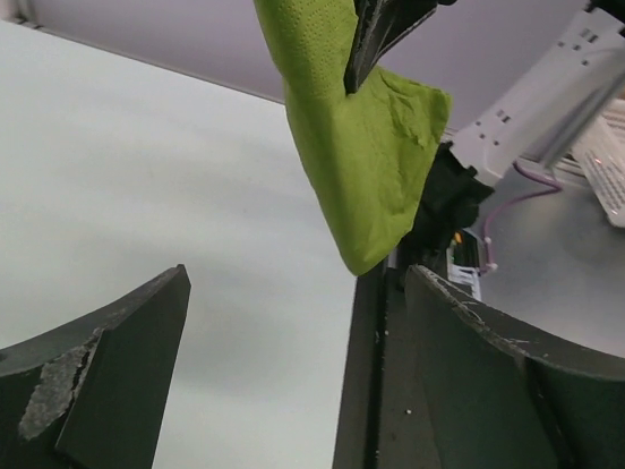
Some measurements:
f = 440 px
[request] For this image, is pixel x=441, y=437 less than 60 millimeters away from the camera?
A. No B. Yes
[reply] A
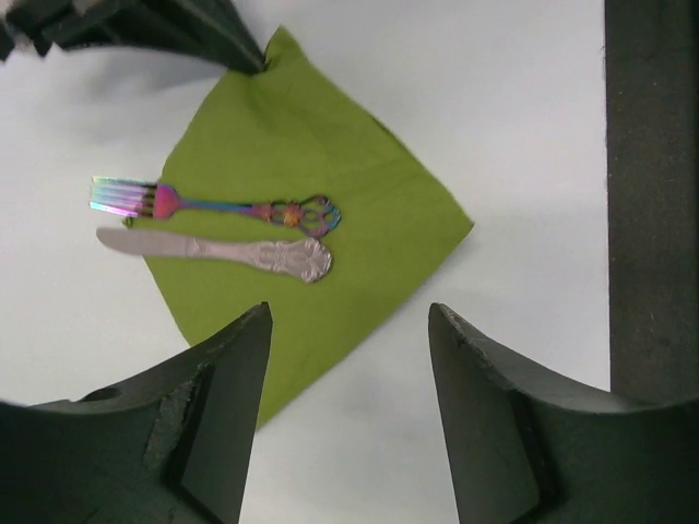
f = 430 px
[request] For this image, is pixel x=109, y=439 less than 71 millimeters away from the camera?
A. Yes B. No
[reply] A
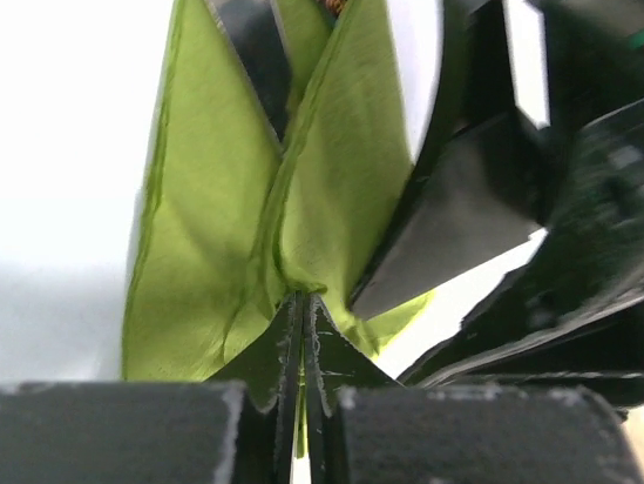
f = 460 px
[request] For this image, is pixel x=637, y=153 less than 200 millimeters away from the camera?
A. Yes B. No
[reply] A
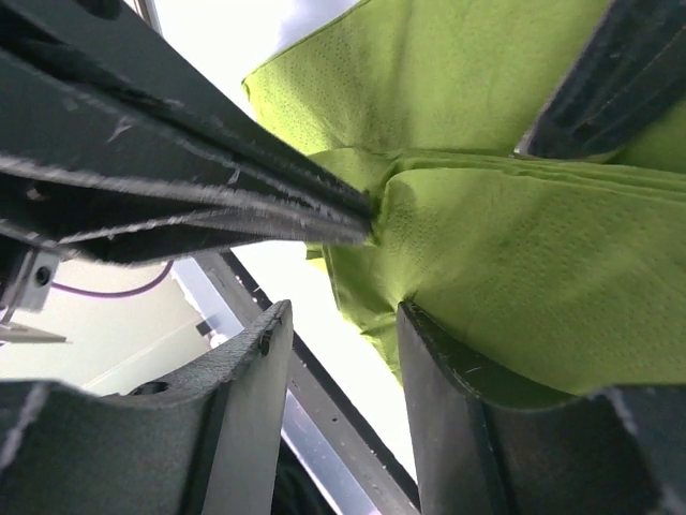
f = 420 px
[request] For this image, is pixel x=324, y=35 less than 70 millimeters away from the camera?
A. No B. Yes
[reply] A
